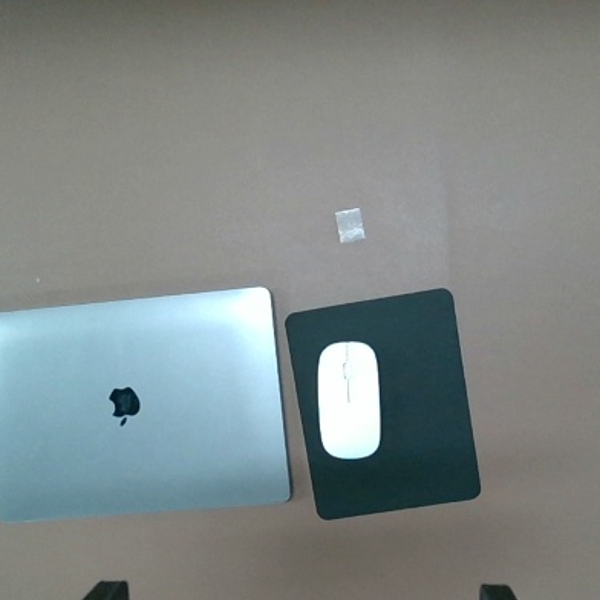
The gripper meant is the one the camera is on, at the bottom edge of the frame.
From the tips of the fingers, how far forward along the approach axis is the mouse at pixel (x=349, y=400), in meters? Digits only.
0.404
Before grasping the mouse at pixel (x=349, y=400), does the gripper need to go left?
Nope.
